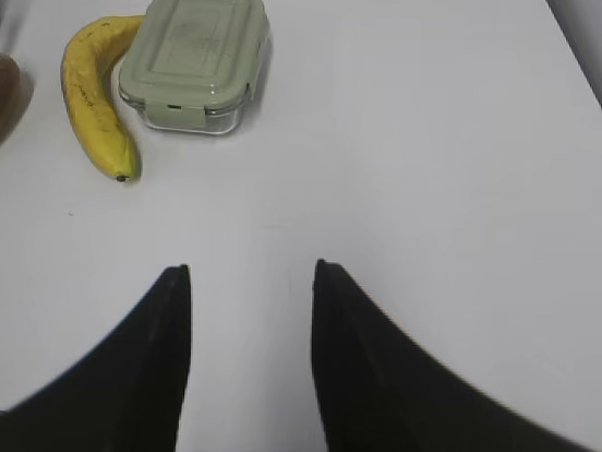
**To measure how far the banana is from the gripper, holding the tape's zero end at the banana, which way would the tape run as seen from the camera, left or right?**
right

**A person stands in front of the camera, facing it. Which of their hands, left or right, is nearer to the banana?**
right

